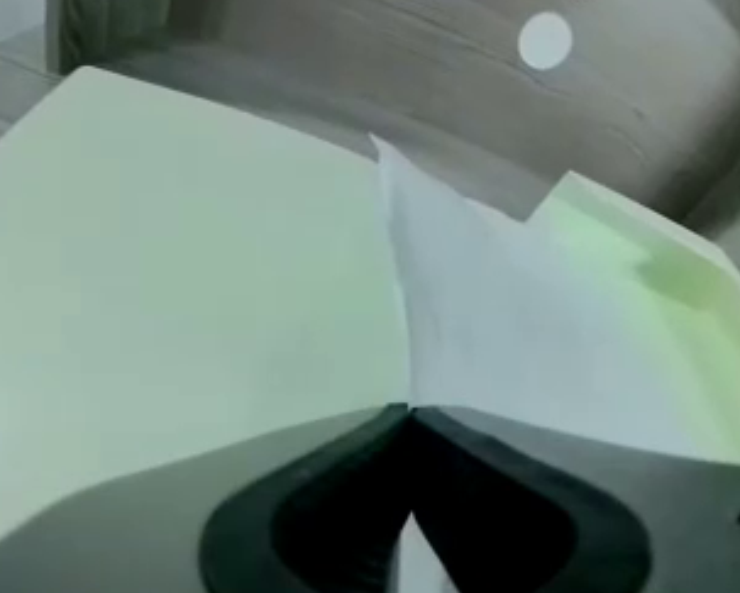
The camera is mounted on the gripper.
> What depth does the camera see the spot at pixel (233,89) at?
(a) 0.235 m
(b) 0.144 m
a
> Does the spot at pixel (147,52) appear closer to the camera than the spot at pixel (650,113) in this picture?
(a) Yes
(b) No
a
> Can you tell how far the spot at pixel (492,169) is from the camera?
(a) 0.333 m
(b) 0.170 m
a
